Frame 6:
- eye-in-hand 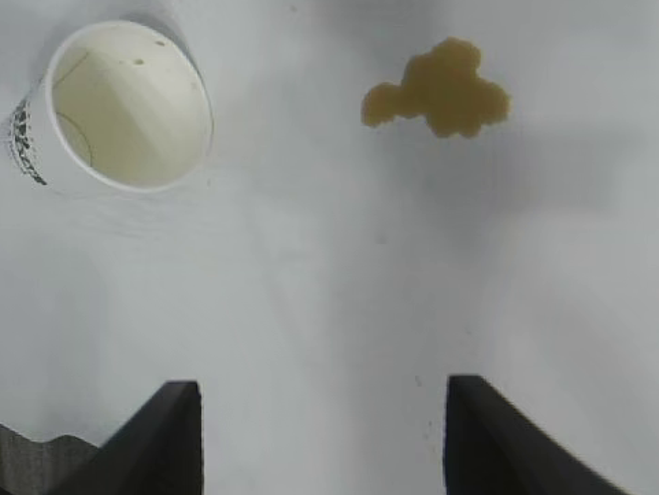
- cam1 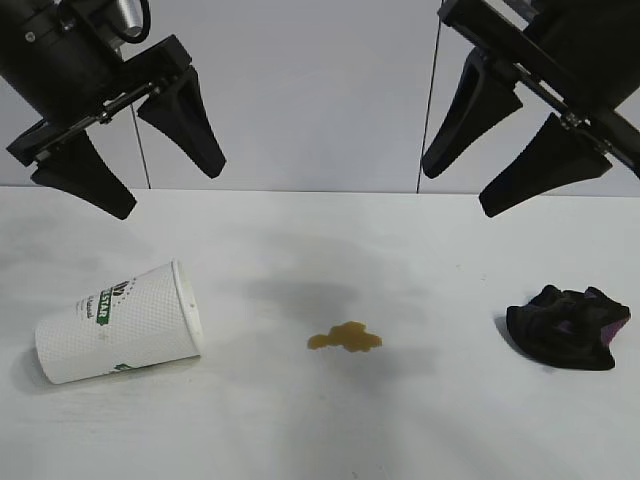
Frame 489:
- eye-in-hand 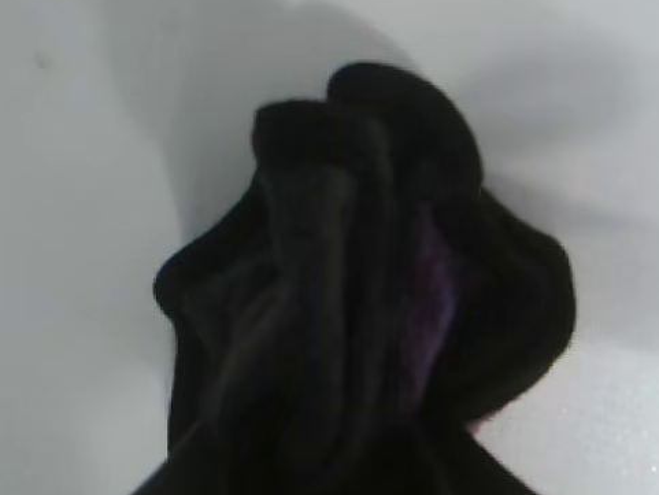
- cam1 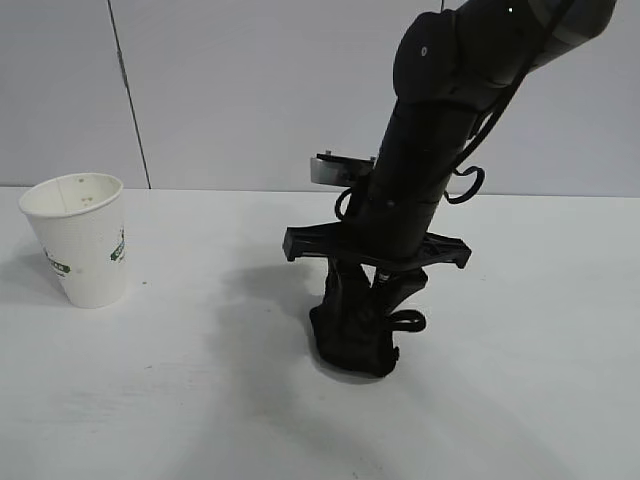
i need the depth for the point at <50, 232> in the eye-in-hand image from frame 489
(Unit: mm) approximately 152 millimetres
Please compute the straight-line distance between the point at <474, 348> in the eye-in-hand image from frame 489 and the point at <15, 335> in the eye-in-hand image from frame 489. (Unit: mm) approximately 104 millimetres
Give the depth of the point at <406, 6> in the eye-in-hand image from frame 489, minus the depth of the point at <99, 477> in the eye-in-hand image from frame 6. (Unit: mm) 45 millimetres
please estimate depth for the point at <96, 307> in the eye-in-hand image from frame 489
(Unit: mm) approximately 155 millimetres
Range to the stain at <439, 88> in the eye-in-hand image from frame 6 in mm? approximately 297 millimetres
